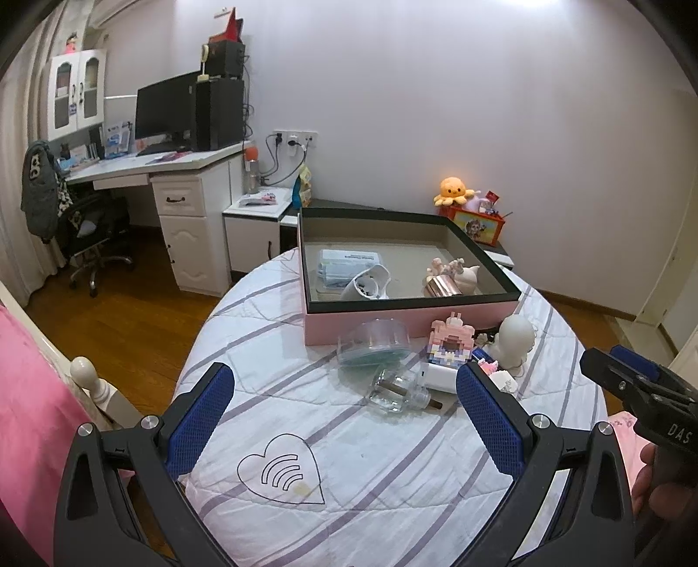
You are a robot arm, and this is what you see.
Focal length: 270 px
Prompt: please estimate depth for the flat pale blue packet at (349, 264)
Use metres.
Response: Around 0.346 metres.

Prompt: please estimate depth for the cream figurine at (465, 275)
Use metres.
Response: Around 0.352 metres.

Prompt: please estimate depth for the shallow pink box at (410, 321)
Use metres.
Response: Around 0.285 metres.

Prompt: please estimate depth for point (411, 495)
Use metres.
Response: Around 0.160 metres.

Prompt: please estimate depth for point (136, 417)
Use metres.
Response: Around 0.467 metres.

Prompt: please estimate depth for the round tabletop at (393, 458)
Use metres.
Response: Around 0.188 metres.

